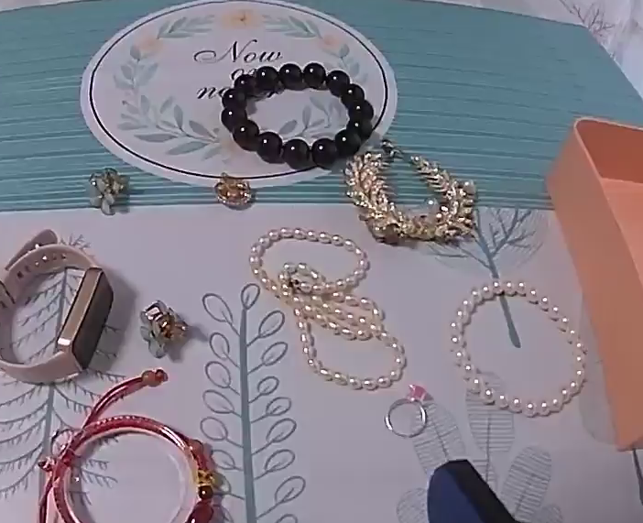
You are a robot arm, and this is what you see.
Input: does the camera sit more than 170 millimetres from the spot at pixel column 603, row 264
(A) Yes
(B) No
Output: A
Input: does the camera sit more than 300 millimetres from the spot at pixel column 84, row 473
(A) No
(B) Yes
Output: A
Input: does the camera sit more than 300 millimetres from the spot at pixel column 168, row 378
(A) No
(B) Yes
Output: A
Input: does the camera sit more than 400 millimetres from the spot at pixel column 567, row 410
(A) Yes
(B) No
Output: B
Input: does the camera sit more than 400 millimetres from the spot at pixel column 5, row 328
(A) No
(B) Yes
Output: A
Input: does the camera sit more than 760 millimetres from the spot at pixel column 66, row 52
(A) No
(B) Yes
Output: A
